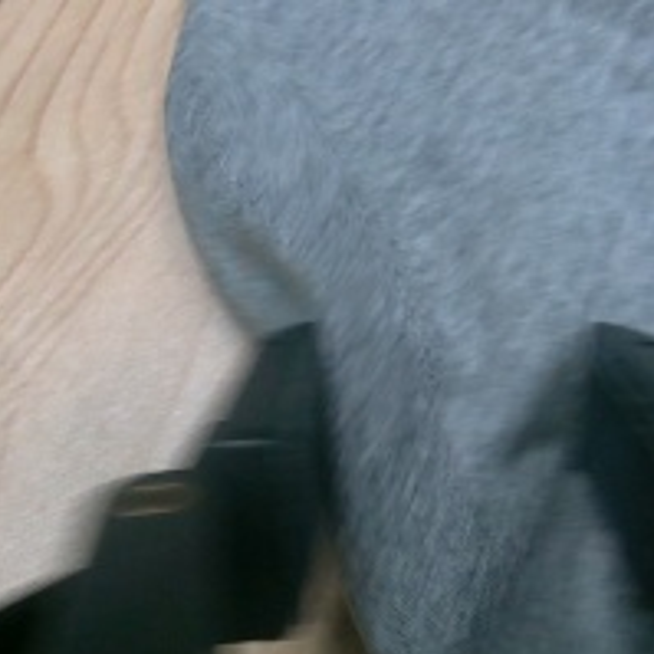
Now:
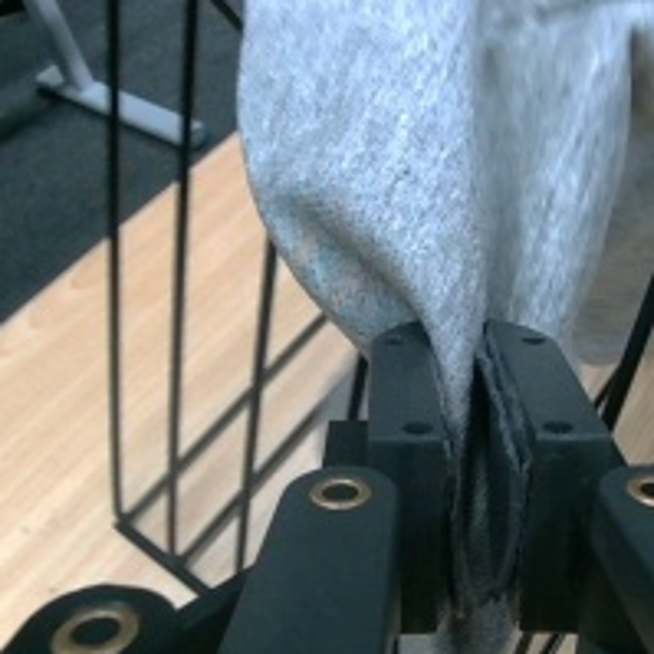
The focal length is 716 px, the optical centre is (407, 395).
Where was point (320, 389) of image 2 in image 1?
out of view
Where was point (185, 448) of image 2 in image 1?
out of view
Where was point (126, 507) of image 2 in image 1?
out of view
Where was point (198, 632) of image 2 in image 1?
on the gripper
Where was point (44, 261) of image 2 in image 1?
out of view
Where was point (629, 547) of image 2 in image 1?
on the gripper
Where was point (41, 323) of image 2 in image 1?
out of view
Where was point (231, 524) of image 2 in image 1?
out of view
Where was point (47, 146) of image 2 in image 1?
out of view
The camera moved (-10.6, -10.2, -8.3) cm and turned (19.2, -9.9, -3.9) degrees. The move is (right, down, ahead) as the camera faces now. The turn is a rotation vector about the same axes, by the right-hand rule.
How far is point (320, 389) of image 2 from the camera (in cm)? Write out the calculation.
Match in image 1: out of view, so can't triangulate
Depth ~ 30.5 cm
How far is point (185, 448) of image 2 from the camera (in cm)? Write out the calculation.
Match in image 1: out of view, so can't triangulate
Depth ~ 29.3 cm
